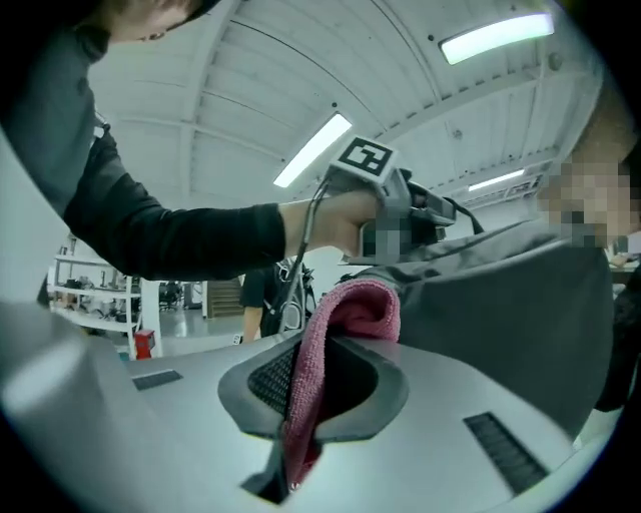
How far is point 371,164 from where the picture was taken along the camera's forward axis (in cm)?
14.5

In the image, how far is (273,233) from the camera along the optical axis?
0.17 m

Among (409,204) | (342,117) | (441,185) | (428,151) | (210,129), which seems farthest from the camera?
(441,185)

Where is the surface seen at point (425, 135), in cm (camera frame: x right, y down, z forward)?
(148.0, -163.1, 152.3)

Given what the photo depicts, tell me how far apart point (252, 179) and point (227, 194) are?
28.63 inches

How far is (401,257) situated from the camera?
0.527 feet

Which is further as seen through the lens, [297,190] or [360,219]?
[297,190]

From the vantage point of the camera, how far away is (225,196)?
8.881 ft

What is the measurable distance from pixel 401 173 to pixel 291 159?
5.740 feet

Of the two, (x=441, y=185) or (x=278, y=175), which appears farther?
(x=441, y=185)

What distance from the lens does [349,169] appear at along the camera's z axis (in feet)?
0.48

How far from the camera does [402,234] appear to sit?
16.2 centimetres

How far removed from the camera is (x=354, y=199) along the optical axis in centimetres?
16.0

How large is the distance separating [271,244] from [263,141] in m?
2.15

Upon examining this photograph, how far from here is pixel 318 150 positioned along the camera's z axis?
4.734 feet

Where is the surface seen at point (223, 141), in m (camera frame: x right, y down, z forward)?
(-1.208, -1.433, 1.498)

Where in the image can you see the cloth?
(345,311)

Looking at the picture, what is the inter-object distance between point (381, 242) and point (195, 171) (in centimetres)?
294.1
